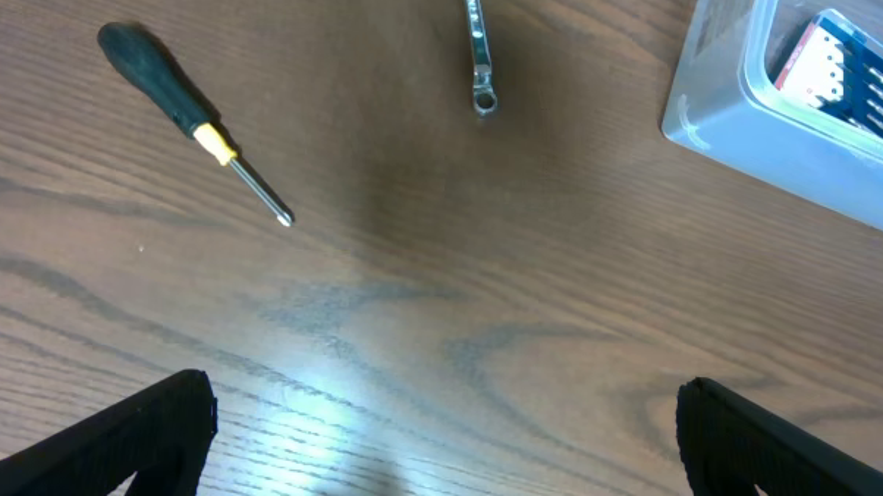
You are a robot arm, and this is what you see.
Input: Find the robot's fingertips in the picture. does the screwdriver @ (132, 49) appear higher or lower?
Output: Higher
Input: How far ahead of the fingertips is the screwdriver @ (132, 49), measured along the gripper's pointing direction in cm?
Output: 20.8 centimetres
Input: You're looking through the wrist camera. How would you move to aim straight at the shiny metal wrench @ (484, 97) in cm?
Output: Right by 2.4 centimetres, up by 1.7 centimetres
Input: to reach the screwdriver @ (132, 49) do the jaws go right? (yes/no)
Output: No
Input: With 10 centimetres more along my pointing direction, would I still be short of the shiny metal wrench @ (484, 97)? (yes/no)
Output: Yes
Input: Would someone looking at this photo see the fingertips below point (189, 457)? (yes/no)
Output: No
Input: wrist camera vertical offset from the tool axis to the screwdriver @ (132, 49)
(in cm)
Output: Up by 4.8 centimetres
